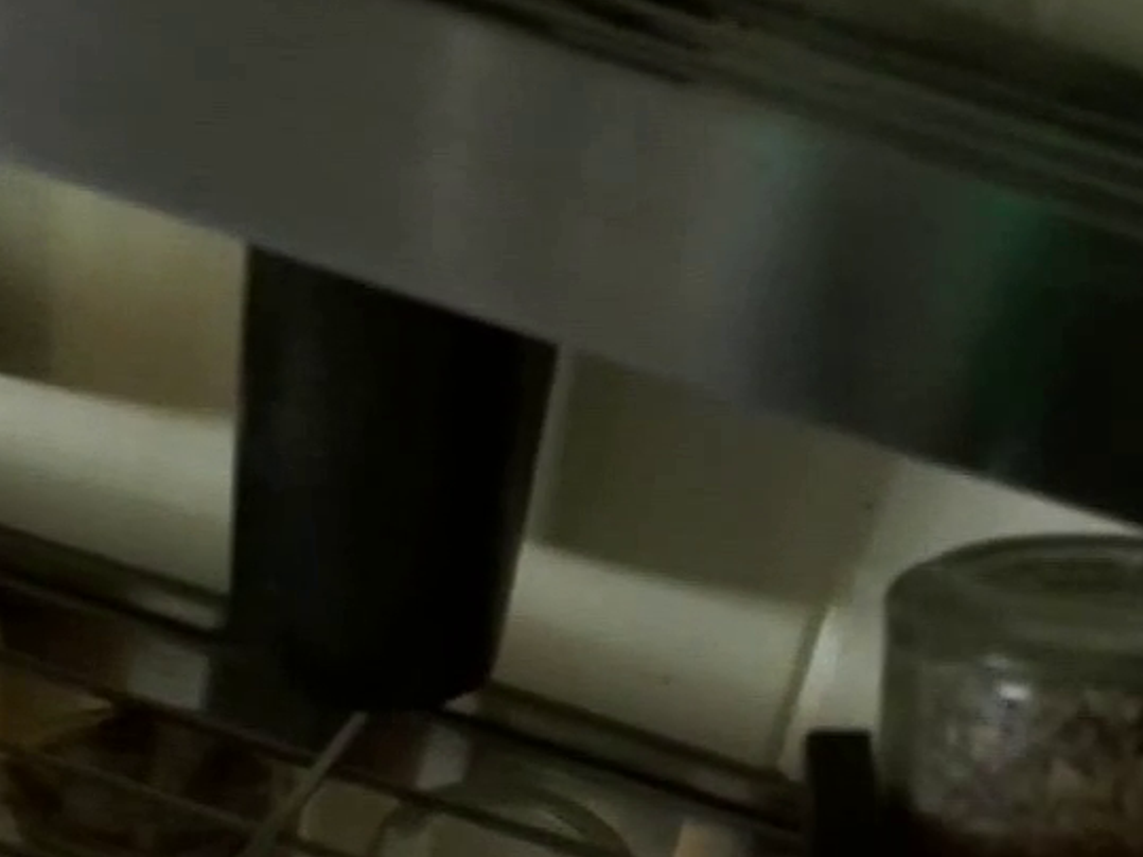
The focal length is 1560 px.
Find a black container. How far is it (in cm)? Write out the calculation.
Pixel: (391, 425)
Edge pixels: (235, 467), (523, 523)
Apparent size = √((523 - 235)² + (523 - 467)²) = 293 px
True size ≈ 3.6 cm
Distance from the camera = focal length × true size / apparent size = 1560 × 3.6 / 293 = 19.2 cm
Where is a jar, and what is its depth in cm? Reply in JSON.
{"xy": [1105, 728], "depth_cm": 13.5}
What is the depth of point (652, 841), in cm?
25.3
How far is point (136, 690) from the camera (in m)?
0.254
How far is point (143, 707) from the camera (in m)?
0.245
